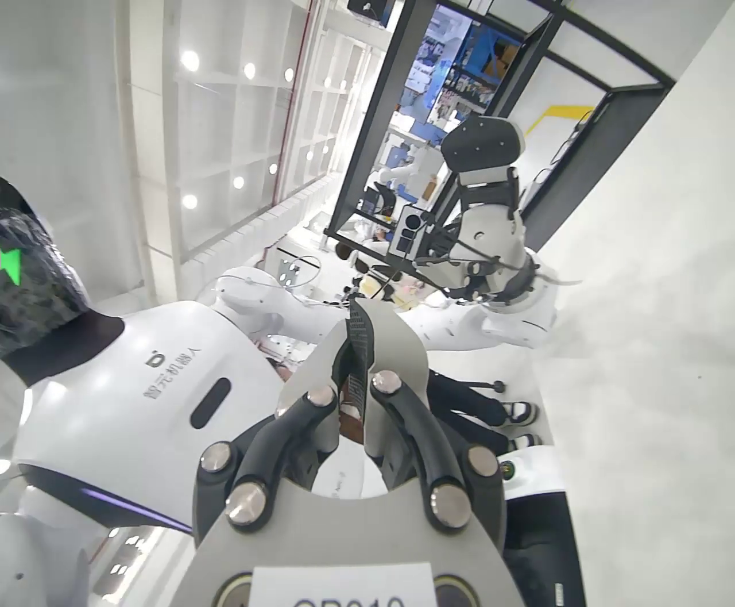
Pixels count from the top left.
**Question:** Looking at this photo, is pixel column 324, row 184 farther from the camera than pixel column 308, row 37? Yes or no?
**Answer:** Yes.

**Question:** Pixel column 181, row 57 is how far from the camera? In m, please.
**Answer:** 2.44 m.

**Question:** How far back from the lens is pixel column 441, row 557? In m, please.
**Answer:** 0.05 m.

**Question:** If I'm looking through this camera, how far away is pixel column 199, row 160? In m, please.
**Answer:** 3.26 m.

**Question:** Q: distance between pixel column 196, row 362 and pixel column 181, row 57? In m, please.
**Answer:** 3.51 m.

**Question:** What is the distance between pixel column 441, row 557 and pixel column 199, row 160, measured point to point? In m, please.
**Answer:** 4.13 m.

**Question:** quick q: pixel column 113, row 231 farther from cam than pixel column 196, row 362? Yes or no?
**Answer:** Yes.

